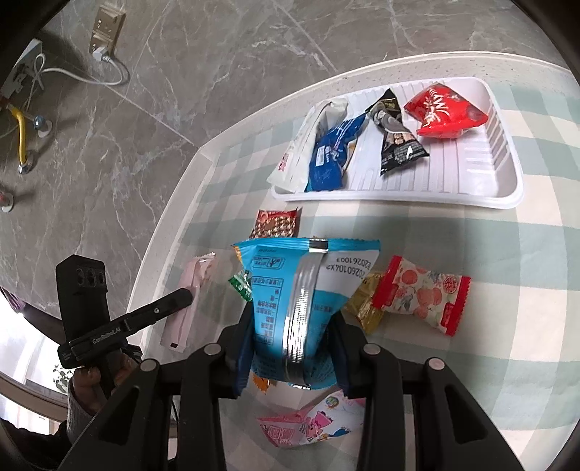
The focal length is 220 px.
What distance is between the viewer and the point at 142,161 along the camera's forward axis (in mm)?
457

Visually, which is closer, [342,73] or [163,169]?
[342,73]

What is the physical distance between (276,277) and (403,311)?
0.103m

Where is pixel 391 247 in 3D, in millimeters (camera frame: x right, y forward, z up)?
(89, 183, 4)

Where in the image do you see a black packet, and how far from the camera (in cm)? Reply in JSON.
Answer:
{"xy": [395, 138], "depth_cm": 18.0}

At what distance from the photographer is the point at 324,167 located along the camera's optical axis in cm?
23.2

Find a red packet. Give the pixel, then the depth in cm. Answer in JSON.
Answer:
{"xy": [446, 112], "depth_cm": 13.2}

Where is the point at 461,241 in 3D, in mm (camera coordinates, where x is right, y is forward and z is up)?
(139, 143, 8)

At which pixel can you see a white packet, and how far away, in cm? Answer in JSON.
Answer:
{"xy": [301, 152], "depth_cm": 25.1}

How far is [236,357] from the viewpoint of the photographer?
0.247 feet

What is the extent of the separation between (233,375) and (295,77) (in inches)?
15.64

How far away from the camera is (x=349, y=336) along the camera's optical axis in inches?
3.40

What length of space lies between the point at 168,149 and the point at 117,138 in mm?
159

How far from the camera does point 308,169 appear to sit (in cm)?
25.1

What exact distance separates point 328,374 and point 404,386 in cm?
4.5

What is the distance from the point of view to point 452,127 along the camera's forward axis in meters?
0.135

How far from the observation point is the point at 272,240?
12.0 centimetres

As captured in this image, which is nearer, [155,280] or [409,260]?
[409,260]

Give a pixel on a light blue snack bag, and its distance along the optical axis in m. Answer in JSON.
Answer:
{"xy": [301, 290], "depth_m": 0.096}

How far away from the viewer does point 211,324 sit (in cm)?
29.6

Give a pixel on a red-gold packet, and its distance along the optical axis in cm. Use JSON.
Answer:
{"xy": [277, 223], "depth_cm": 26.3}

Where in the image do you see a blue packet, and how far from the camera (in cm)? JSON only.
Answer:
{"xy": [330, 152], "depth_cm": 22.8}

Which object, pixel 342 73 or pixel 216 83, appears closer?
pixel 342 73
